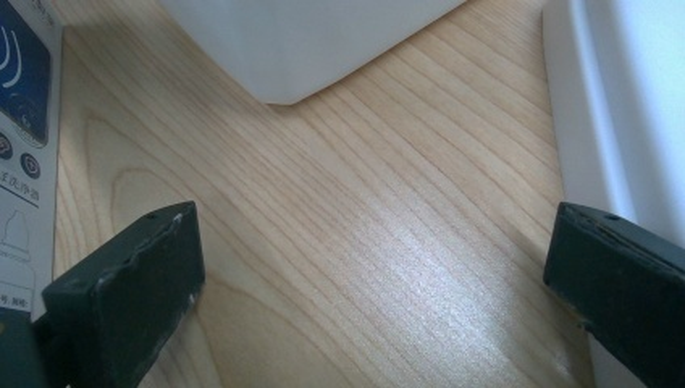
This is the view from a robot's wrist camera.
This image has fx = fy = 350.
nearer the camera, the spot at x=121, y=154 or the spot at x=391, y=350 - the spot at x=391, y=350
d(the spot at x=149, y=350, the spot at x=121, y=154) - 7.5 cm
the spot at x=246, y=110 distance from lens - 12.3 cm
